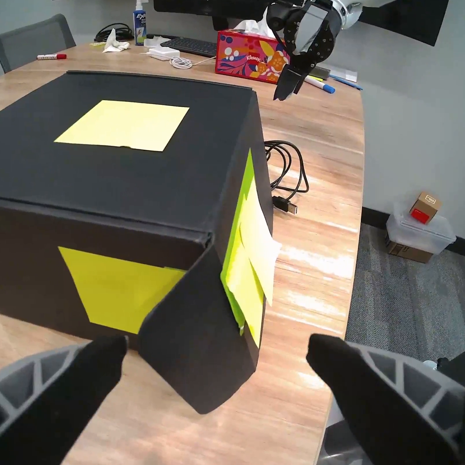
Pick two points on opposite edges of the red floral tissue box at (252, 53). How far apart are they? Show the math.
True size ≈ 12.1 cm
Opposite edges: (248, 78), (256, 34)
Size in the image = √((256 - 248)² + (78 - 34)²) = 45 px
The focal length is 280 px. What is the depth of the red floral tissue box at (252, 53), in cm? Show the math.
Distance = focal length × true size / size in the image = 280 × 12.1 / 45 = 75.3 cm
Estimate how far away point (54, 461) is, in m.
0.067
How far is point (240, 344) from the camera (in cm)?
18.7
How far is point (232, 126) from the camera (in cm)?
20.2
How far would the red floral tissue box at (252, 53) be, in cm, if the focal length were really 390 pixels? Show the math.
Distance = focal length × true size / size in the image = 390 × 12.1 / 45 = 104.9 cm
